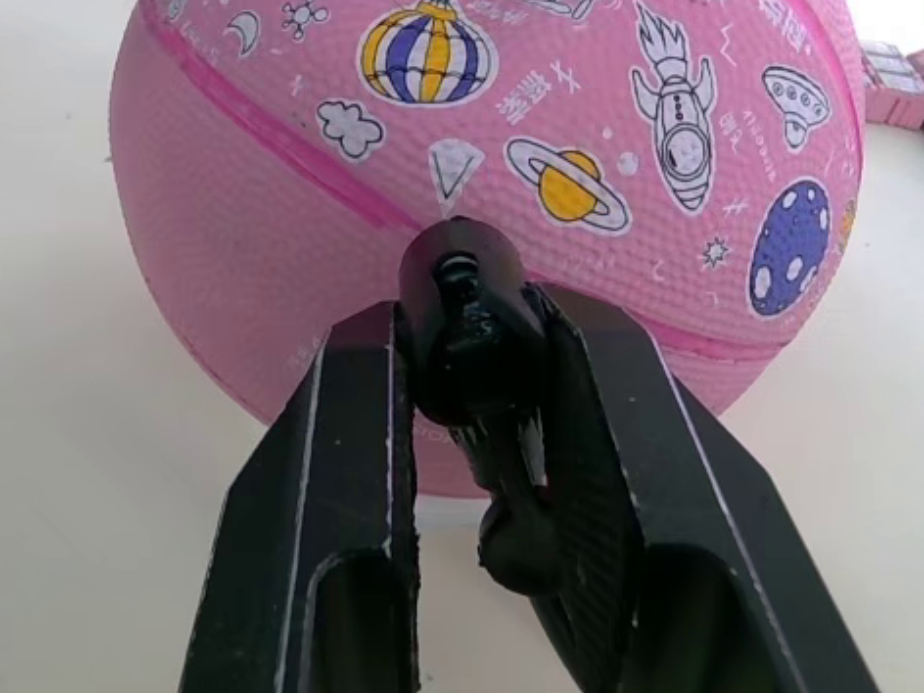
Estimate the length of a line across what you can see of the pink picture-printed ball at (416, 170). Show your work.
Physical span ≈ 14.8 cm
Edges: (132, 237), (860, 68)
Span in pixels = √((860 - 132)² + (237 - 68)²) = 747 px
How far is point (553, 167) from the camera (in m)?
0.113
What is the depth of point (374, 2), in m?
0.119
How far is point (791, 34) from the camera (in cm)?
13.1
